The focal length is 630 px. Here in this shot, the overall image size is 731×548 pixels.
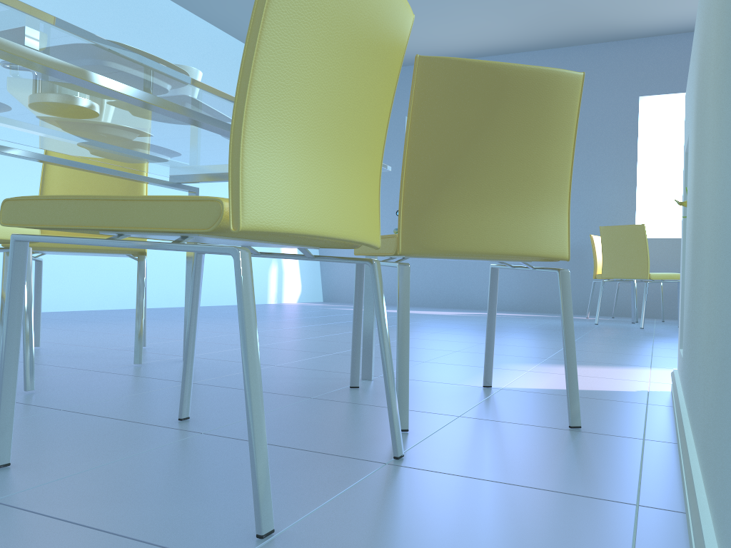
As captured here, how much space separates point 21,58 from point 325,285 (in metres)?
6.20

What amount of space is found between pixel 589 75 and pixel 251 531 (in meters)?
5.97

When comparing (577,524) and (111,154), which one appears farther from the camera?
(111,154)

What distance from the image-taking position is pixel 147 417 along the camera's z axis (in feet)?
4.00

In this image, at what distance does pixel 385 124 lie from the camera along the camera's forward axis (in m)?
0.99

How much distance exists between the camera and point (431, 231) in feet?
3.99

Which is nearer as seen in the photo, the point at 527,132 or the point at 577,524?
the point at 577,524

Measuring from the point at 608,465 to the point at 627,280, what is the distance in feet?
13.2

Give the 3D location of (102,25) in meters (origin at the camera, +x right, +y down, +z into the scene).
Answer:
(-1.86, -1.76, 4.48)

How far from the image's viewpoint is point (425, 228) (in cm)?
122

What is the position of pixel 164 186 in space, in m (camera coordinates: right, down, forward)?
(-0.60, -0.26, 1.91)

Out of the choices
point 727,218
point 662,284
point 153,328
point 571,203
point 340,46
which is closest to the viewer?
point 727,218

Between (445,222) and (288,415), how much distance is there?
0.50 m

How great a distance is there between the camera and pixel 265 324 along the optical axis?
359 cm

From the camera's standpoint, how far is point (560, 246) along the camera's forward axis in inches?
50.3

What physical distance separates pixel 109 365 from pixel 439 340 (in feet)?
5.05

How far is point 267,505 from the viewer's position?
0.69 metres

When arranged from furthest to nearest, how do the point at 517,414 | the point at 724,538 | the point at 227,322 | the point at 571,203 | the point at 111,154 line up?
the point at 571,203 → the point at 227,322 → the point at 111,154 → the point at 517,414 → the point at 724,538

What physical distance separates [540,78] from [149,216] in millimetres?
799

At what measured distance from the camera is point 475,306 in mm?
6251

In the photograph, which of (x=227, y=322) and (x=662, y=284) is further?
(x=662, y=284)

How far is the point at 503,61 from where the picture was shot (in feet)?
20.3

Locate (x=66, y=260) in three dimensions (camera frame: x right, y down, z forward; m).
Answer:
(-1.96, -0.09, 4.14)
